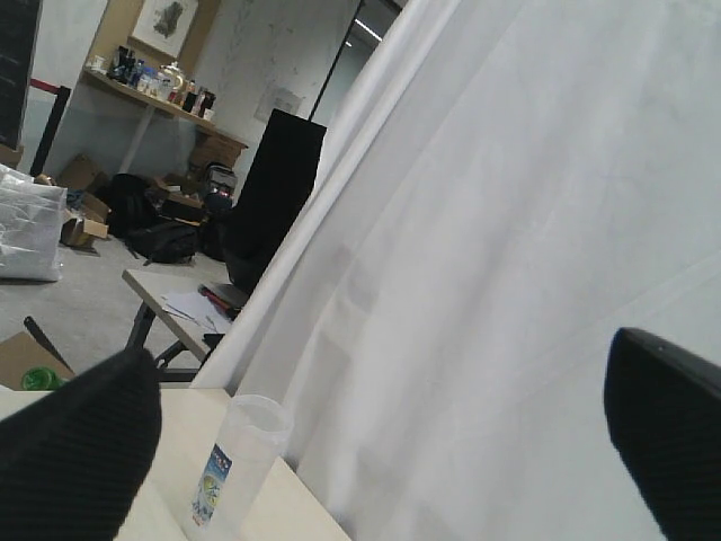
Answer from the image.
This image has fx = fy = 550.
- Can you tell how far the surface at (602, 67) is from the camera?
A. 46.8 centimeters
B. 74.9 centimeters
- B
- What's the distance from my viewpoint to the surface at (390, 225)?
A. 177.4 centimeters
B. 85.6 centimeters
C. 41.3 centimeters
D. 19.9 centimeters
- B
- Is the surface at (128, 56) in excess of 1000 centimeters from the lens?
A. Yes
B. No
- B
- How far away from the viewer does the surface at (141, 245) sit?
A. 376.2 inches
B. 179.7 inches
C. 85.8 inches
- B
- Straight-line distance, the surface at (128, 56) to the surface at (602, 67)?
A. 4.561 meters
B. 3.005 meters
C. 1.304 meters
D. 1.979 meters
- A
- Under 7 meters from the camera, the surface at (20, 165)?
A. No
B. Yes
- B
